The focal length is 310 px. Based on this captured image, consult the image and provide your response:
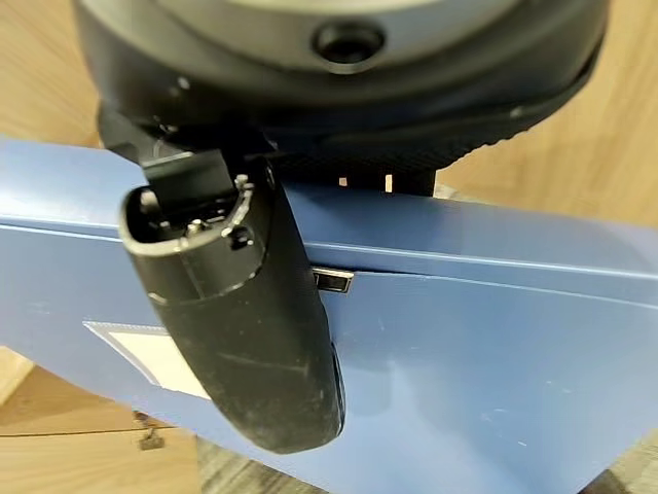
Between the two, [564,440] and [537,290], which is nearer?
[537,290]

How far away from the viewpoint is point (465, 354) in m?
0.099

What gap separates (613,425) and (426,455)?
0.081 meters

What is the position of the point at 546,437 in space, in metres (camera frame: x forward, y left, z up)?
(0.130, -0.092, -0.076)

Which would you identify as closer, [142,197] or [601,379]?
[142,197]

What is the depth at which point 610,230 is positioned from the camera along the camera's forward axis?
84mm

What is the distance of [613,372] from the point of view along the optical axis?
0.095m

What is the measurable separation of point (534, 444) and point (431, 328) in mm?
94

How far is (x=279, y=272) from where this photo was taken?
0.063m

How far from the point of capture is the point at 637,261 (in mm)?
75

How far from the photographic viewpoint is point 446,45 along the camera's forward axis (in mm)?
41

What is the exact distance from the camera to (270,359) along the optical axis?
0.071 m

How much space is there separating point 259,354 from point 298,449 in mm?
50

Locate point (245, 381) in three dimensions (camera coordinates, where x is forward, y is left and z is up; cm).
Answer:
(7.5, 2.0, -3.0)

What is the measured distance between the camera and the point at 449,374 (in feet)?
0.351

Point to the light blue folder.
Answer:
[495, 339]

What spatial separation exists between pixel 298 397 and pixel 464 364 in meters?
0.057

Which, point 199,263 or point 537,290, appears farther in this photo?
point 537,290
